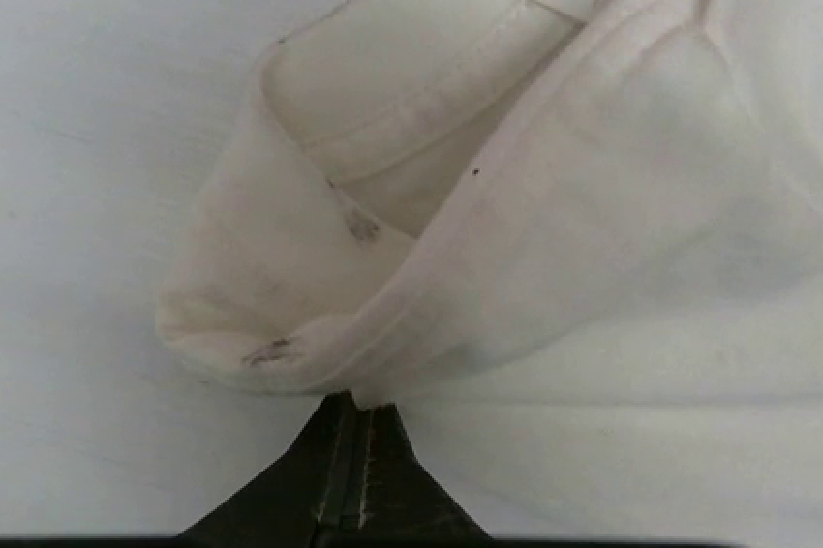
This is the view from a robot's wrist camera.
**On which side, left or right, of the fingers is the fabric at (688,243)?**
Right

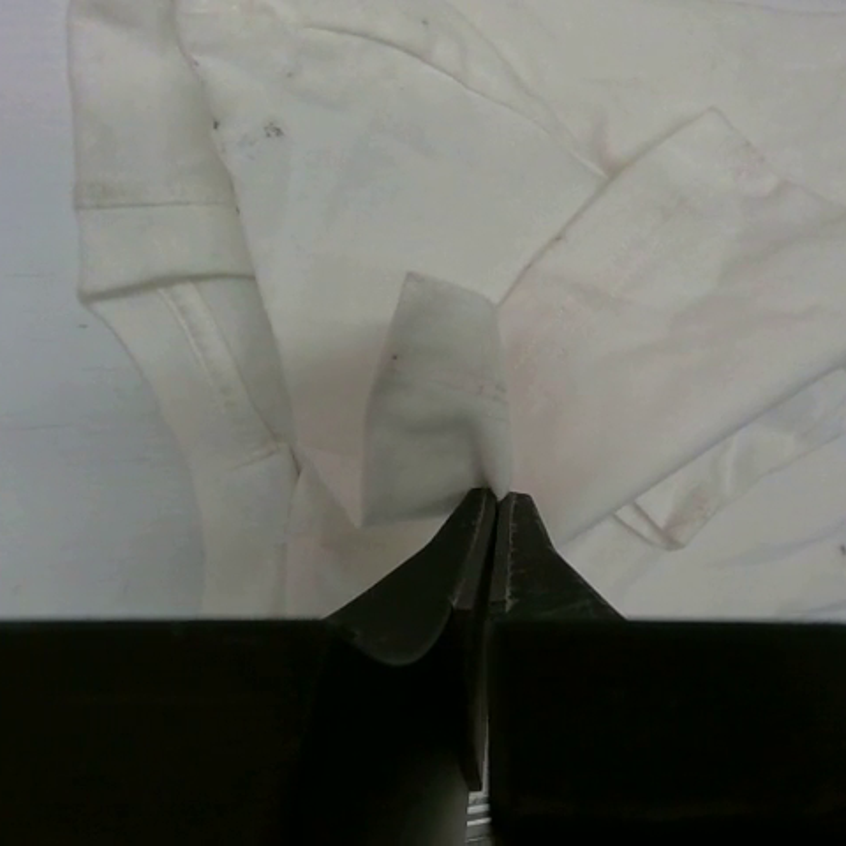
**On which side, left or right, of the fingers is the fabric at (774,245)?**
Right

